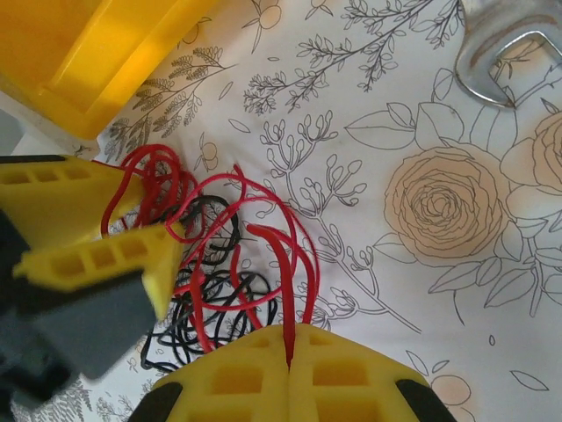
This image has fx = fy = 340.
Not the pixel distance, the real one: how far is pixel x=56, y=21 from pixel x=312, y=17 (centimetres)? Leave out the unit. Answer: 14.0
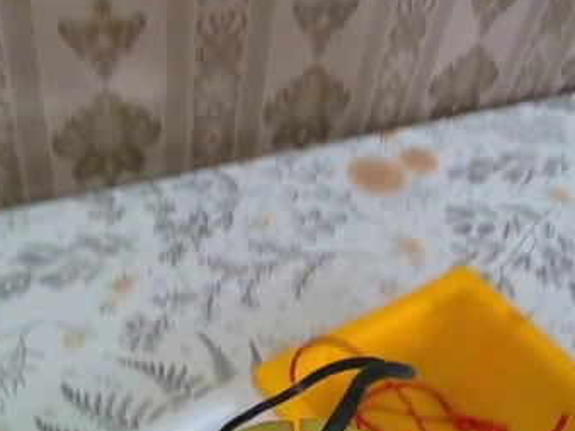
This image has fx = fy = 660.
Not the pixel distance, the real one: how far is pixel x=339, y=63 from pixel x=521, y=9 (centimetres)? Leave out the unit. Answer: 15.5
